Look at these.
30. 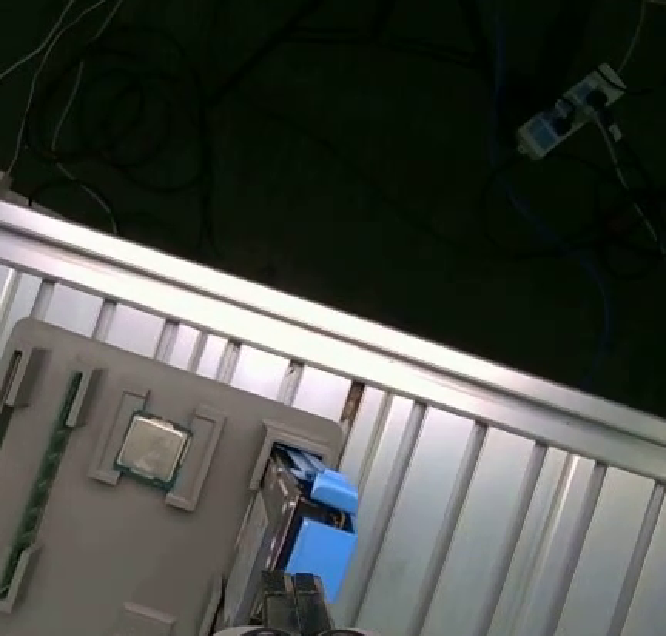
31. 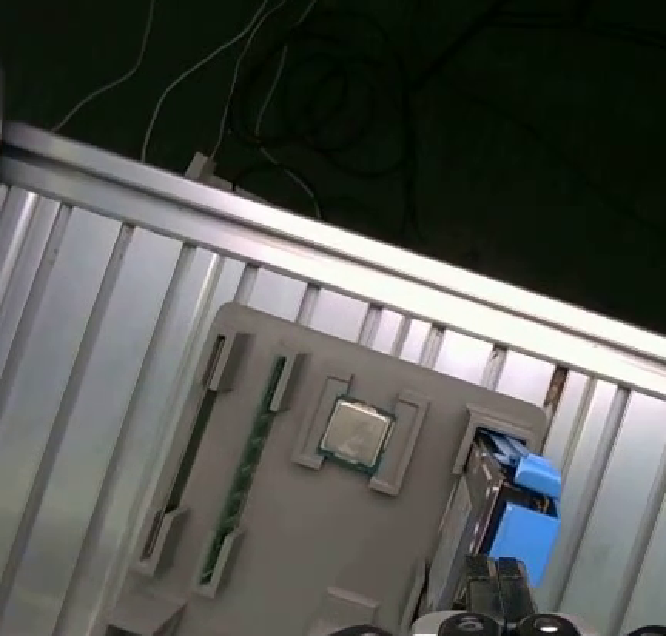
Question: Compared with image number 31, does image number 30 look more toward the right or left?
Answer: right

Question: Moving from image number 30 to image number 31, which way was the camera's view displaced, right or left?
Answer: left

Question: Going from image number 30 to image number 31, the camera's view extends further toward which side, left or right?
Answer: left

